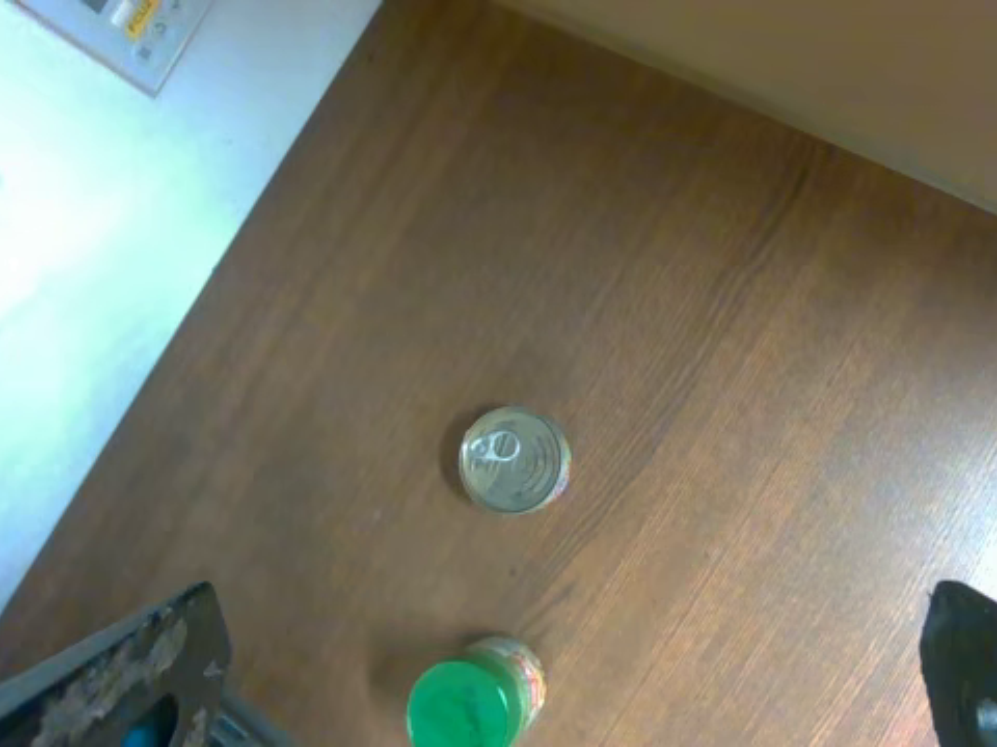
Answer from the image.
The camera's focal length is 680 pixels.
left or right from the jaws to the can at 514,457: Left.
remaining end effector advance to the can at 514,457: 13.2 in.
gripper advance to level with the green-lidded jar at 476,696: 8.3 in.
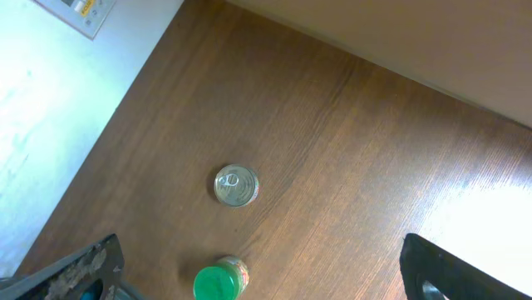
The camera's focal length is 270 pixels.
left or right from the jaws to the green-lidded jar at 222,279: Left.
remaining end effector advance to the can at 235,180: 13.3 in.
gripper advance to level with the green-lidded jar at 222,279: 8.3 in.
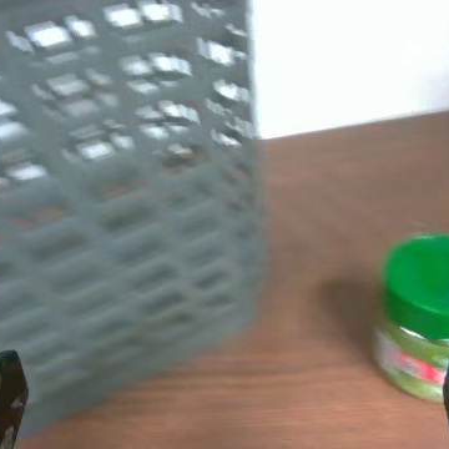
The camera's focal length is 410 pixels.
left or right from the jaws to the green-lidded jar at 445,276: Right.
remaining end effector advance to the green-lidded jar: 4.6 in.
